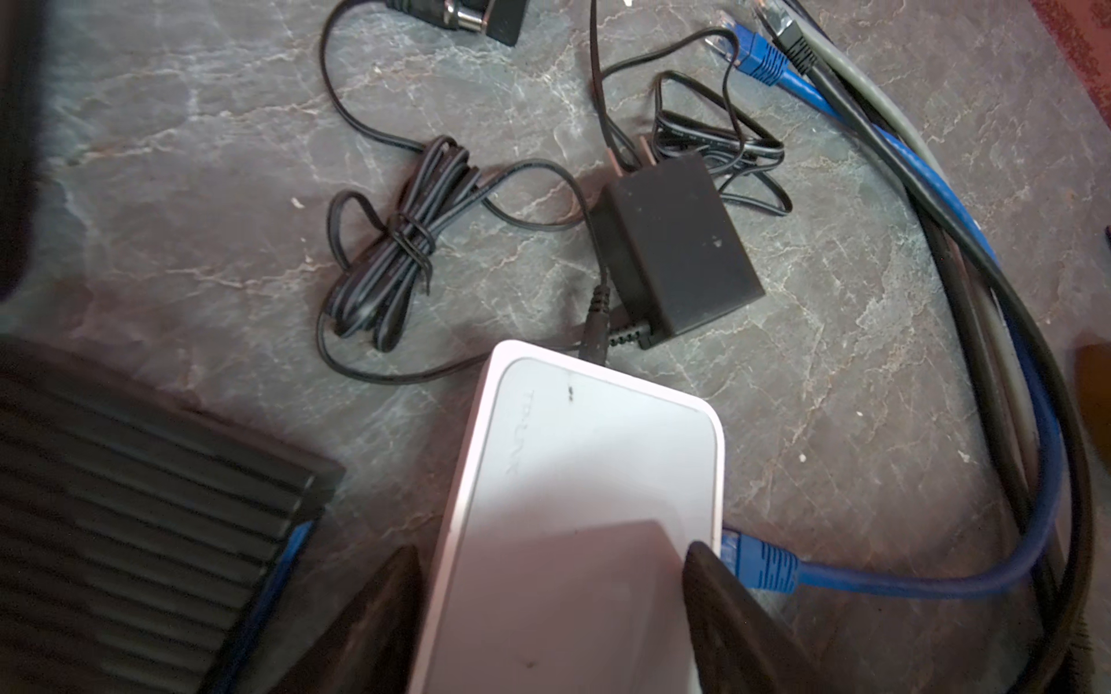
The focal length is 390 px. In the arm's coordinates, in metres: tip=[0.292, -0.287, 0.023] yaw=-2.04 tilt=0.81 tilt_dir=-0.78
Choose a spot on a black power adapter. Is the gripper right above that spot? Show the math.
Black power adapter: at (672, 241)
Where the gripper would land: (547, 570)
Error right in the image ≈ 0.034 m
Error up in the image ≈ 0.082 m
Image right, in the arm's axes = (cos(yaw), sin(yaw)) = (cos(-2.04), sin(-2.04)) = (-0.452, -0.892)
Image up, in the arm's axes = (-sin(yaw), cos(yaw)) = (0.892, -0.452)
Move = error right · image right + error up · image up = 0.034 · (-0.452, -0.892) + 0.082 · (0.892, -0.452) = (0.058, -0.067) m
Goal = tip + move = (0.292, -0.287) + (0.058, -0.067) = (0.350, -0.354) m
Length of the move = √(0.058² + (-0.067)²) = 0.089 m
Lined up (within 0.02 m)? 0.089 ≥ 0.02, so no
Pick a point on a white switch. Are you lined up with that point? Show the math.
White switch: at (577, 458)
Where the gripper would land: (547, 570)
Error right in the image ≈ 0.003 m
Error up in the image ≈ 0.024 m
Image right, in the arm's axes = (cos(yaw), sin(yaw)) = (cos(-2.04), sin(-2.04)) = (-0.452, -0.892)
Image up, in the arm's axes = (-sin(yaw), cos(yaw)) = (0.892, -0.452)
Move = error right · image right + error up · image up = 0.003 · (-0.452, -0.892) + 0.024 · (0.892, -0.452) = (0.020, -0.014) m
Goal = tip + move = (0.292, -0.287) + (0.020, -0.014) = (0.312, -0.301) m
Length of the move = √(0.020² + (-0.014)²) = 0.024 m
Lined up (within 0.02 m)? 0.024 ≥ 0.02, so no
